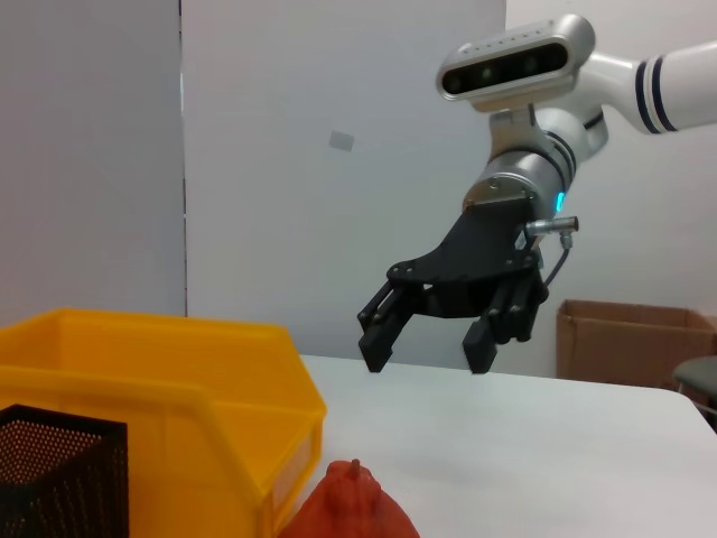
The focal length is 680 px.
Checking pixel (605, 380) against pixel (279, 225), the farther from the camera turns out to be pixel (605, 380).
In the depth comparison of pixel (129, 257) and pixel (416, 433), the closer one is pixel (416, 433).
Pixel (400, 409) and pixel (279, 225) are 32.0 centimeters apart.
